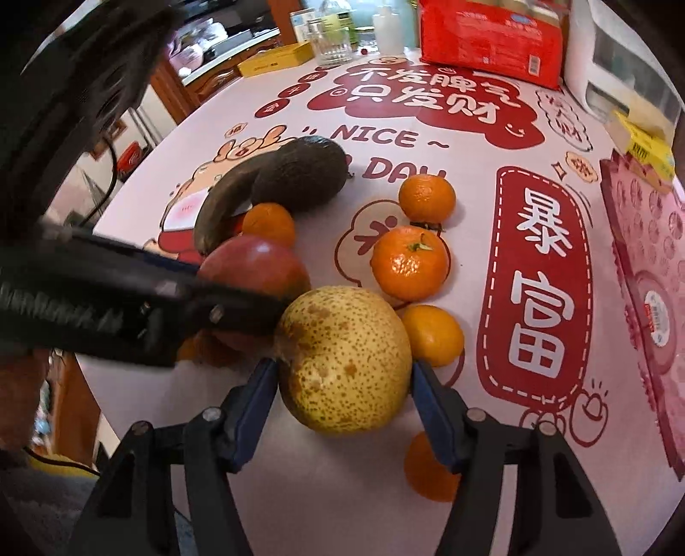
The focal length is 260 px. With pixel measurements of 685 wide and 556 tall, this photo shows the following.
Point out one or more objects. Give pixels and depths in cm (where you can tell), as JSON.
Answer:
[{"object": "pink fruit plate", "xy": [646, 282]}, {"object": "white appliance", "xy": [620, 64]}, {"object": "speckled yellow pear", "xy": [344, 359], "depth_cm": 9.2}, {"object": "glass", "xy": [332, 41]}, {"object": "red package", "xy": [492, 36]}, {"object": "printed tablecloth", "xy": [428, 94], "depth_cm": 26.9}]

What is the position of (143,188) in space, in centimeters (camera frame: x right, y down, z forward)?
(-33.9, -18.1, 32.1)

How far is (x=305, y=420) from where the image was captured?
95 mm

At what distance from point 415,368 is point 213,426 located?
8.2 cm

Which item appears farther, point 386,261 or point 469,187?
point 469,187

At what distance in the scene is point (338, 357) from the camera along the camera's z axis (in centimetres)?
9.2

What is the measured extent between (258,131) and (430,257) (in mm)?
304

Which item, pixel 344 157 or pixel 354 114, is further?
pixel 354 114

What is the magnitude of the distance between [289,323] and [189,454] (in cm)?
6.6

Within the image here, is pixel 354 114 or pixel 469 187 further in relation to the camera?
pixel 354 114

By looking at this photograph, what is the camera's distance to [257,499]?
12.5cm

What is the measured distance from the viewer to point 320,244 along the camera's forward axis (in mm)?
191

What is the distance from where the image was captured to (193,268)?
14.2 cm

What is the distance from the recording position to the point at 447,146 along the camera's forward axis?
21.5 centimetres

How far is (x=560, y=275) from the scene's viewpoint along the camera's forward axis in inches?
5.67

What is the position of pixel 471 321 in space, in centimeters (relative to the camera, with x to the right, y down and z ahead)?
(7.9, 1.7, 14.8)

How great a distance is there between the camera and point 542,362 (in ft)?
0.414

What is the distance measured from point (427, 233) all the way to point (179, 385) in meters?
0.206
